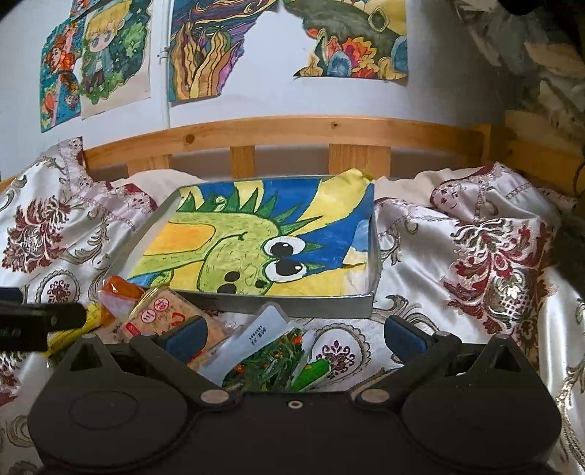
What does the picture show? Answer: A black gripper reaches toward a pile of small items in front of a grey-rimmed bin with a colourful cartoon picture inside, all on a patterned cloth.
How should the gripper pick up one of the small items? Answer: Grip one item gently and lift it straight up so the others in the pile aren't disturbed.
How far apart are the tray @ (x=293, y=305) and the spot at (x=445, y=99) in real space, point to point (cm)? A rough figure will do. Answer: 52
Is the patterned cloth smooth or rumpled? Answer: The patterned cloth is rumpled, with many folds.
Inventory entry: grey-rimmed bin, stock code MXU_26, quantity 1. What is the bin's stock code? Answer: MXU_26
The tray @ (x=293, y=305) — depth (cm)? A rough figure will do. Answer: 25
